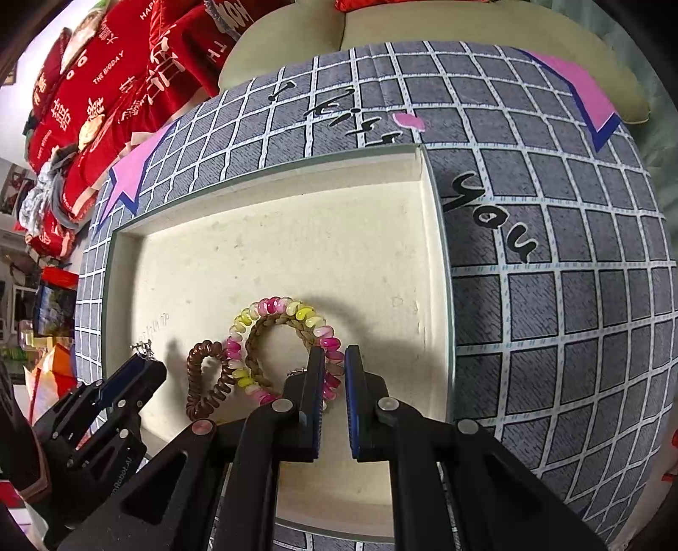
what is distance of pixel (266, 216) to the camera It's roughly 17.4 cm from the lens.
What's the 3D distance pixel (350, 243) to pixel (266, 216)? 6.5 cm or so.
Pixel (459, 318) — depth? That's 13.1 cm.
How far is pixel (147, 372) from where the picture was taken? I'd say 14.6 cm.
